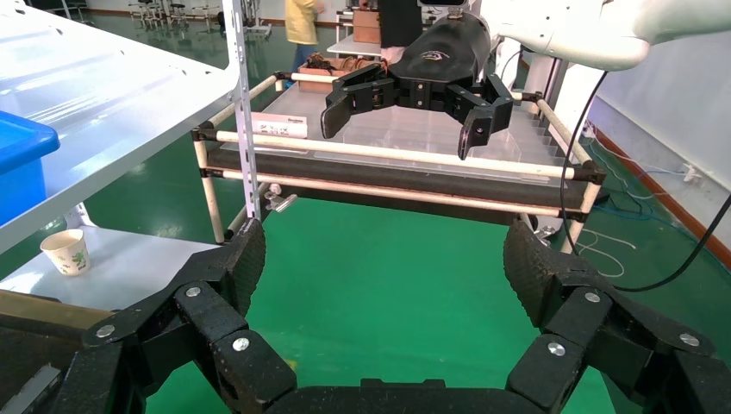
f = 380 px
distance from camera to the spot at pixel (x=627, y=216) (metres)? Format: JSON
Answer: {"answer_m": 2.326}
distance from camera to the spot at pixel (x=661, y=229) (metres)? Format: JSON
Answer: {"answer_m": 2.220}
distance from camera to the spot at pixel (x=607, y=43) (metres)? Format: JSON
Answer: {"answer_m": 0.502}
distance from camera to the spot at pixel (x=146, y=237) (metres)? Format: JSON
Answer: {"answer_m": 0.892}
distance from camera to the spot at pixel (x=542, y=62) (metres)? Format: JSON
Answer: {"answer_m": 1.757}
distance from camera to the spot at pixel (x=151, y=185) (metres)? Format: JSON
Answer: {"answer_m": 2.402}
